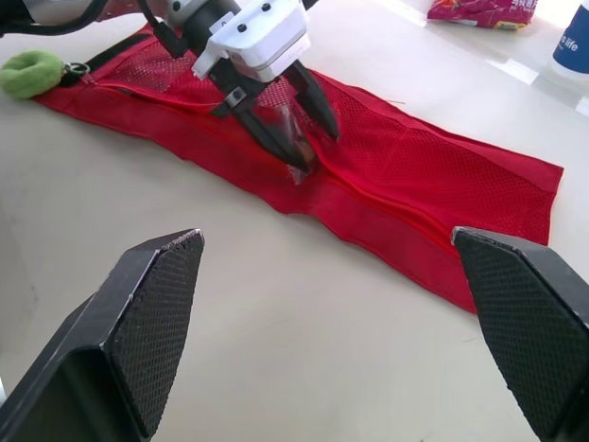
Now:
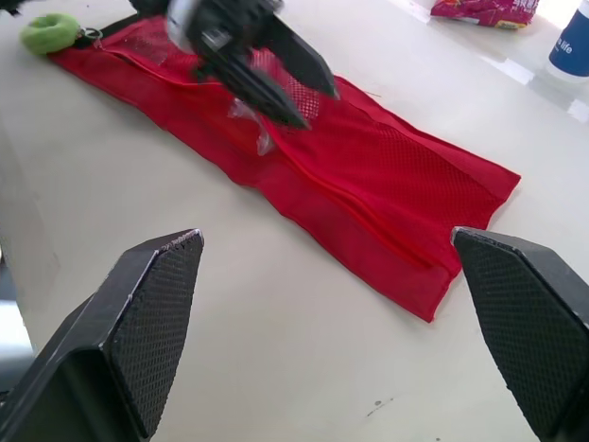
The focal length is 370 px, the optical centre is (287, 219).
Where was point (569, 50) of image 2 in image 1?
[575, 47]
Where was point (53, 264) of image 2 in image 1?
[31, 298]
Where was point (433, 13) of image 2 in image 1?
[430, 17]
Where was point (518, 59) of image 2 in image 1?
[521, 59]
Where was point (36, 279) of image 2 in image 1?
[12, 316]
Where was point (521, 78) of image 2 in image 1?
[526, 78]
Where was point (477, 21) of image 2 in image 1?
[476, 23]
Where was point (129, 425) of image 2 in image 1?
on the gripper
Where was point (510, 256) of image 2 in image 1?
on the gripper
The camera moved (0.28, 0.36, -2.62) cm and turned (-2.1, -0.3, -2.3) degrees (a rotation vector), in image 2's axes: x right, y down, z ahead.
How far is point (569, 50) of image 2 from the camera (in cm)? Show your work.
Match in image 1: (575, 47)
Lens distortion: too large to triangulate
Estimated depth ≈ 44.5 cm
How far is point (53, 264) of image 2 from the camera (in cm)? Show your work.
Match in image 1: (31, 298)
Lens distortion: small
Corrected for the turn = (31, 298) rotated by (2.1, 0.3, 2.3) degrees = (33, 274)
Parallax in x = 33 − 53 = -20 px
Pixels from centre = 33 − 287 = -254 px
Depth = (focal length × move right − pixels from centre × move ahead) / parallax = (370 × 0.28 − (-254) × (-2.62)) / (-20) = (103.6 − 665.48) / (-20) = -561.88 / (-20) = 28.1 cm
